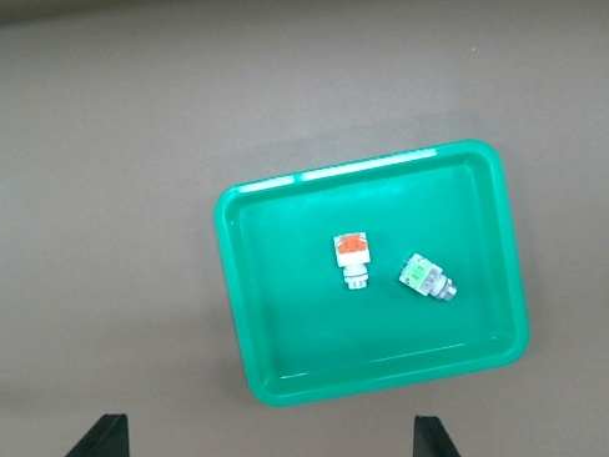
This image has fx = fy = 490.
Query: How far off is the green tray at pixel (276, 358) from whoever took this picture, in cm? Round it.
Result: It's roughly 59 cm from the lens.
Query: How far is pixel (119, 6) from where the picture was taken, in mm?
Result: Maybe 576 mm.
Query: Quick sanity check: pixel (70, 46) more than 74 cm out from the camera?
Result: Nope.
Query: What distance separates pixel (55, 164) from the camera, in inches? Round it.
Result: Maybe 23 in.
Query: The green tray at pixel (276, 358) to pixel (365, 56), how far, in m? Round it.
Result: That's roughly 0.38 m.
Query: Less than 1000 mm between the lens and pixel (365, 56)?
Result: Yep.
